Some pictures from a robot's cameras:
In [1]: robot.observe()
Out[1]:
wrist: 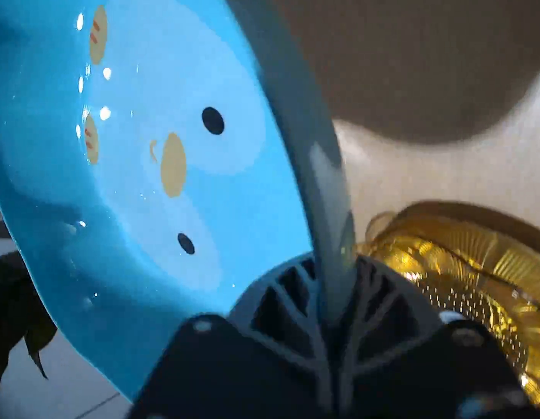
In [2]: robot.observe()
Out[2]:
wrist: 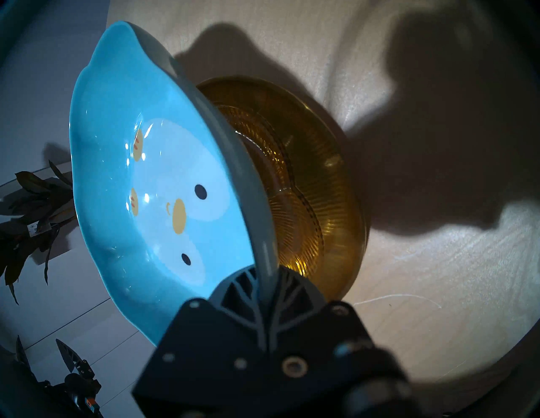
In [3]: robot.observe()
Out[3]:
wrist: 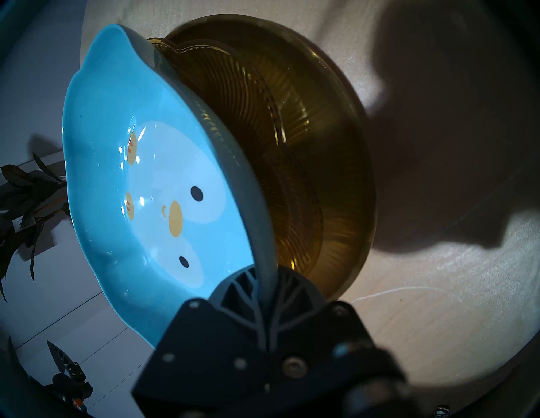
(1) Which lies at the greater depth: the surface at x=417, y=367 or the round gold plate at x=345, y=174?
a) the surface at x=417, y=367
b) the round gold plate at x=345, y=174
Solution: a) the surface at x=417, y=367
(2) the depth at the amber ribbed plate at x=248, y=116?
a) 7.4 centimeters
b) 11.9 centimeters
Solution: b) 11.9 centimeters
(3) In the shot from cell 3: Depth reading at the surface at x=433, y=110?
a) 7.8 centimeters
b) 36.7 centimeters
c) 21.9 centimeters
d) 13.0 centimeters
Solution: a) 7.8 centimeters
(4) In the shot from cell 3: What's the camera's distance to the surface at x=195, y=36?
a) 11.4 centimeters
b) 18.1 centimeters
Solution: a) 11.4 centimeters
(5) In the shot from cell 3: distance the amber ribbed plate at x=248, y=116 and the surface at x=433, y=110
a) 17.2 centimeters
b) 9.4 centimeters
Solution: b) 9.4 centimeters
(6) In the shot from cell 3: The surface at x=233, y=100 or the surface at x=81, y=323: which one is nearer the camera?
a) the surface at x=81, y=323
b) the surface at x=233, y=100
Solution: b) the surface at x=233, y=100
